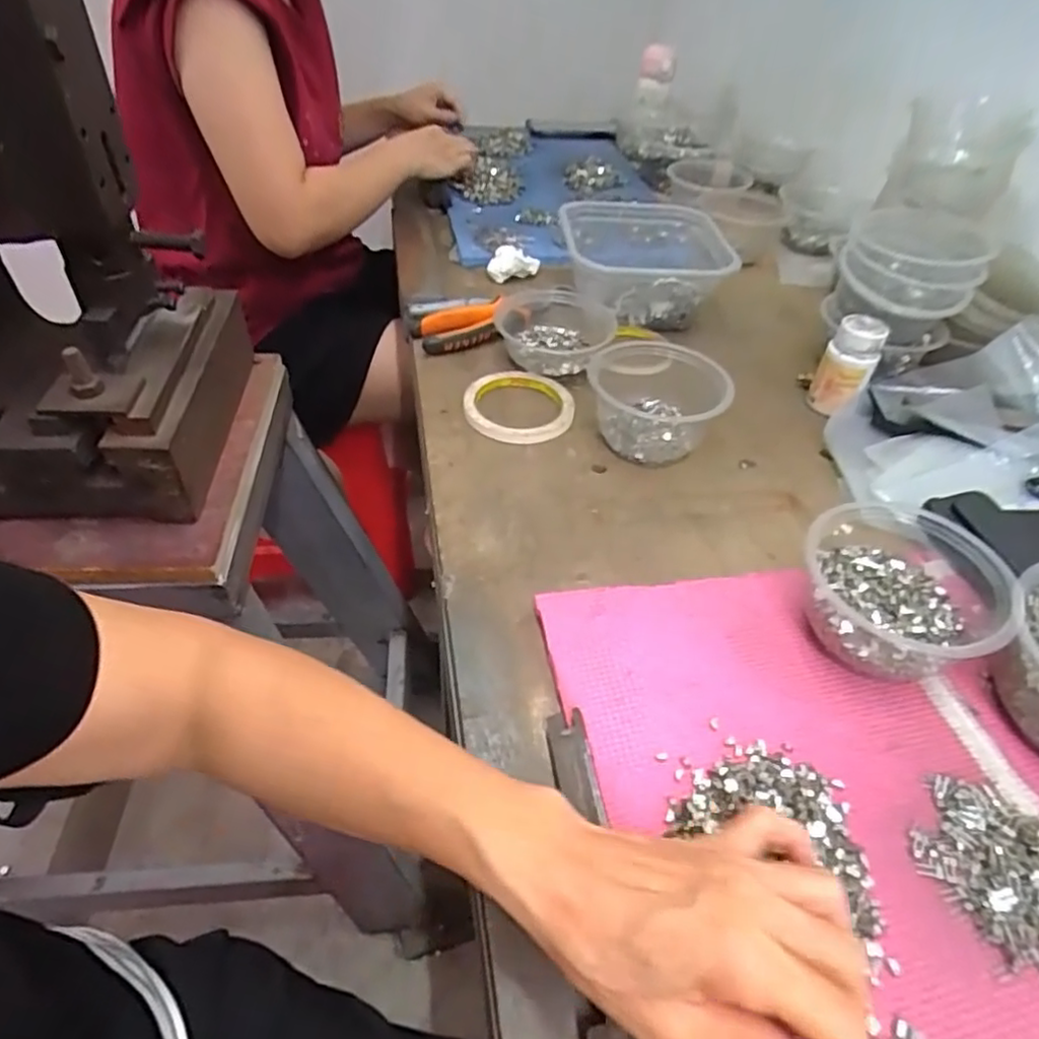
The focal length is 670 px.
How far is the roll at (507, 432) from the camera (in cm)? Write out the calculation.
Edge pixels: (463, 407), (575, 407)
Real span ~ 10.1 cm
Span in pixels = 575 - 463 = 112 px
Distance = focal length * real span / span in pixels = 670 * 10.1 / 112 = 60.4 cm
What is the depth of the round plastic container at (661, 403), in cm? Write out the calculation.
Edge pixels: (591, 390), (735, 390)
Real span ~ 12.5 cm
Span in pixels = 735 - 591 = 144 px
Distance = focal length * real span / span in pixels = 670 * 12.5 / 144 = 58.2 cm
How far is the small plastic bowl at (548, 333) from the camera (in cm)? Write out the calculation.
Edge pixels: (495, 325), (618, 325)
Real span ~ 12.1 cm
Span in pixels = 618 - 495 = 123 px
Distance = focal length * real span / span in pixels = 670 * 12.1 / 123 = 65.9 cm
